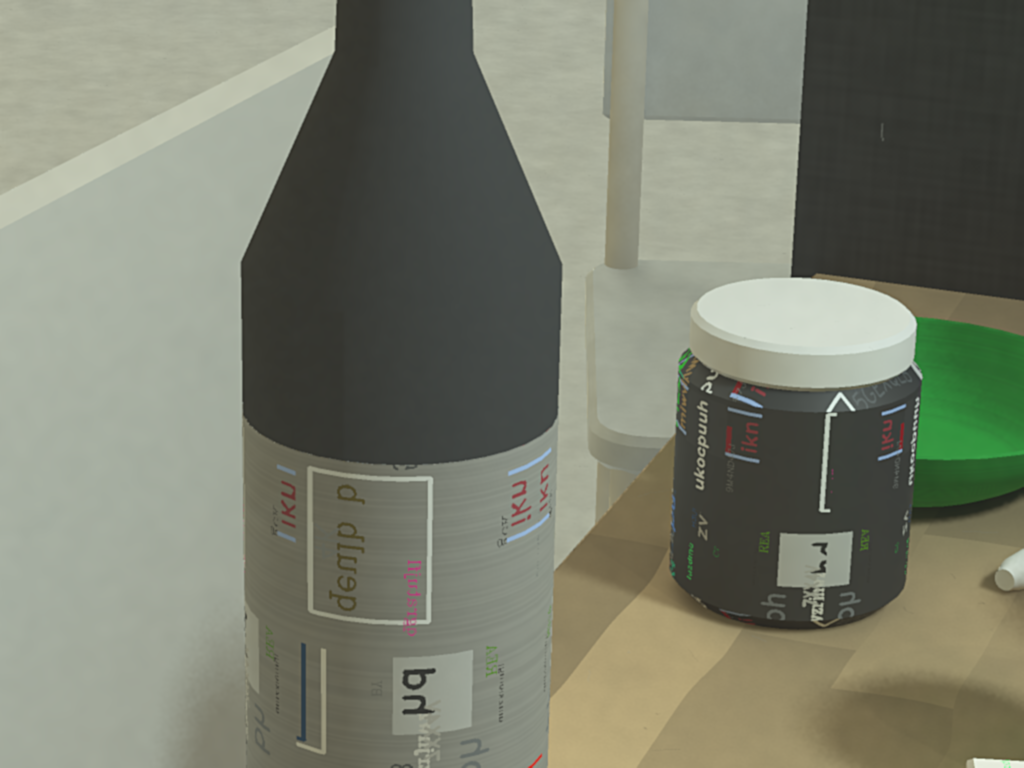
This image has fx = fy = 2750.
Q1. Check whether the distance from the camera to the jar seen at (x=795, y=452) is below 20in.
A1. no

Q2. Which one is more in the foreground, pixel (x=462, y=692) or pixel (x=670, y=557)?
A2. pixel (x=462, y=692)

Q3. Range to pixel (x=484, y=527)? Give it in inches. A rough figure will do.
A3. about 25in

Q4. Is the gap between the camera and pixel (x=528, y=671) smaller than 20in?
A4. no

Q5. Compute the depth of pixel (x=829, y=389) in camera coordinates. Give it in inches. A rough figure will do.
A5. about 34in

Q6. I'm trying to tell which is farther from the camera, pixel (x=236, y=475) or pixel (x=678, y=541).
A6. pixel (x=236, y=475)

